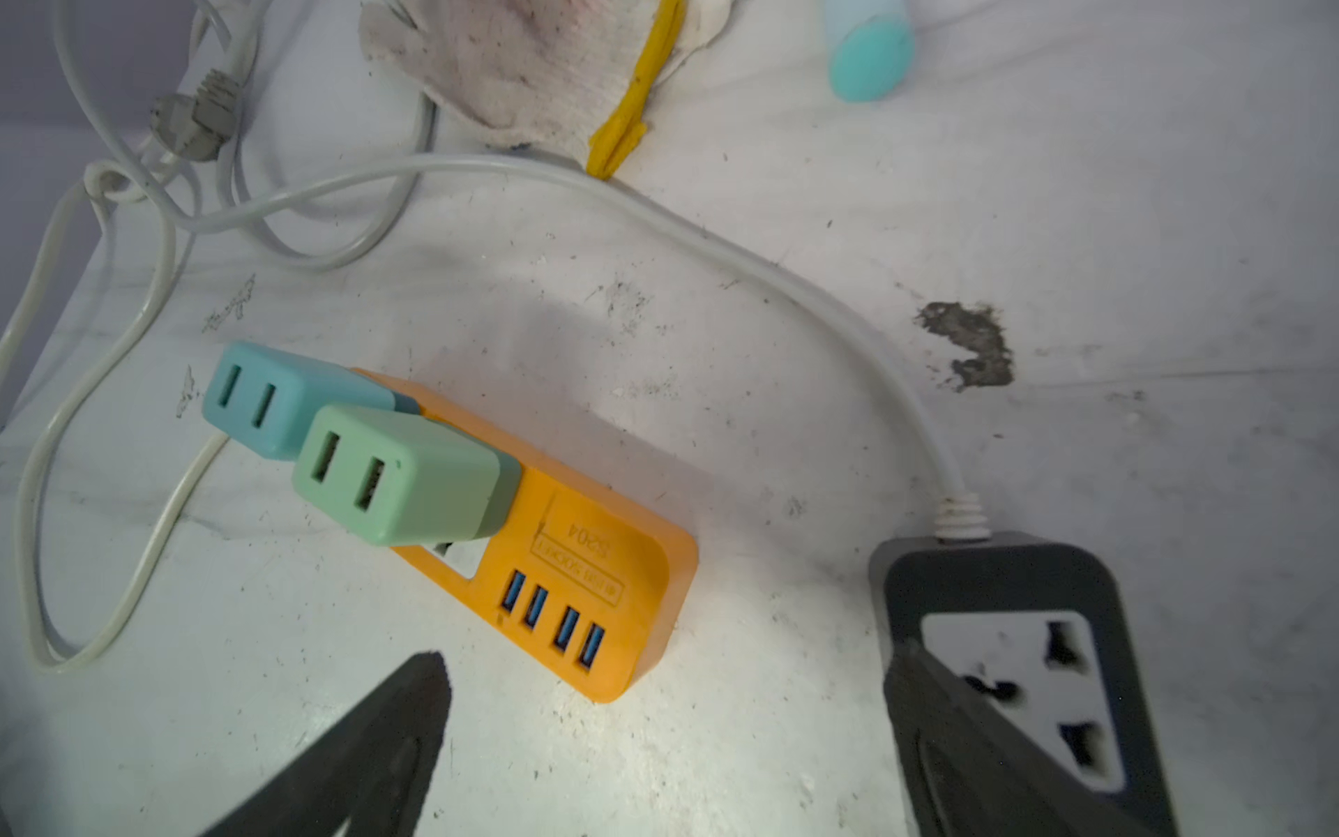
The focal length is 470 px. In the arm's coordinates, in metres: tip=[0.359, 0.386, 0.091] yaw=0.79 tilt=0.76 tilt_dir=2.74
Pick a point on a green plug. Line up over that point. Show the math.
Green plug: at (406, 480)
Spot straight below the gripper: (725, 611)
Error right in the image ≈ -0.063 m
Error up in the image ≈ 0.038 m
Image right, in the arm's axes = (cos(yaw), sin(yaw)) = (cos(0.79), sin(0.79)) = (0.704, 0.710)
Image up, in the arm's axes = (-sin(yaw), cos(yaw)) = (-0.710, 0.704)
Move = error right × image right + error up × image up = -0.063 × (0.704, 0.710) + 0.038 × (-0.710, 0.704) = (-0.071, -0.018) m
Goal = tip + move = (0.359, 0.386) + (-0.071, -0.018) = (0.288, 0.368) m
Length of the move = √((-0.071)² + (-0.018)²) = 0.073 m
Lined up already (within 0.02 m)? 0.073 ≥ 0.02, so no
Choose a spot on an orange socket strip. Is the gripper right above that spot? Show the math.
Orange socket strip: at (583, 553)
Spot straight below the gripper: (725, 611)
Error right in the image ≈ -0.037 m
Error up in the image ≈ 0.019 m
Image right, in the arm's axes = (cos(yaw), sin(yaw)) = (cos(0.79), sin(0.79)) = (0.704, 0.710)
Image up, in the arm's axes = (-sin(yaw), cos(yaw)) = (-0.710, 0.704)
Move = error right × image right + error up × image up = -0.037 × (0.704, 0.710) + 0.019 × (-0.710, 0.704) = (-0.040, -0.013) m
Goal = tip + move = (0.359, 0.386) + (-0.040, -0.013) = (0.319, 0.373) m
Length of the move = √((-0.040)² + (-0.013)²) = 0.042 m
Lined up (within 0.02 m)? 0.042 ≥ 0.02, so no
